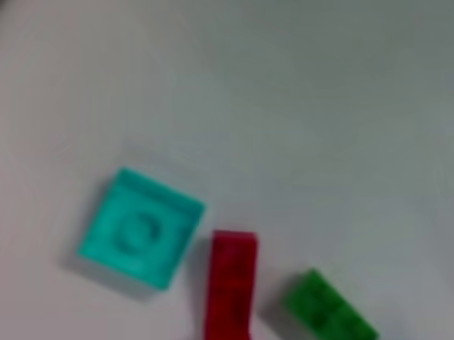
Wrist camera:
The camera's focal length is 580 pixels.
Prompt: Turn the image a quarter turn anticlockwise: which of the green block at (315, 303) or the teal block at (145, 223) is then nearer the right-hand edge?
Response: the green block

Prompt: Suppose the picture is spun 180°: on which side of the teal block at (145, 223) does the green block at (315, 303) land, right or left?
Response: left

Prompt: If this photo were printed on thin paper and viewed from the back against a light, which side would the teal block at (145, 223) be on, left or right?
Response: right

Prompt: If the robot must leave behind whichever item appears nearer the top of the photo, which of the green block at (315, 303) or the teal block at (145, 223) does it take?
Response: the green block

